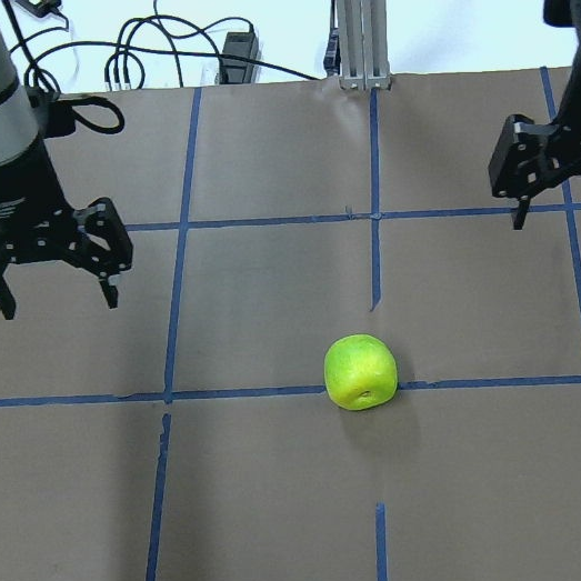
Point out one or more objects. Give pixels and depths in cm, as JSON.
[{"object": "aluminium frame post", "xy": [362, 23], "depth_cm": 96.7}]
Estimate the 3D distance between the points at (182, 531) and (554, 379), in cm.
44.2
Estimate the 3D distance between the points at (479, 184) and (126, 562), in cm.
62.2
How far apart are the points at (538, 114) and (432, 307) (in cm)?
33.1
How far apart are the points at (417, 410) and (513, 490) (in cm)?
13.7
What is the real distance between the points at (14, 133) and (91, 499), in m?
0.43
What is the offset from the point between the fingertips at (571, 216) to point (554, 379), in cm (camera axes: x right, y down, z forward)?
4.5, 12.9, 23.4
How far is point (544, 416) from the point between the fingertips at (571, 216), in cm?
27.9
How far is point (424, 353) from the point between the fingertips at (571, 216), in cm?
29.3
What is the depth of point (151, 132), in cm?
105.9
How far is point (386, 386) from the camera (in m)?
0.83
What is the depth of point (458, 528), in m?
0.81
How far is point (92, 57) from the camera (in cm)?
123.5
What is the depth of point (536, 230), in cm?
95.7
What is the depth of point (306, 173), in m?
1.02
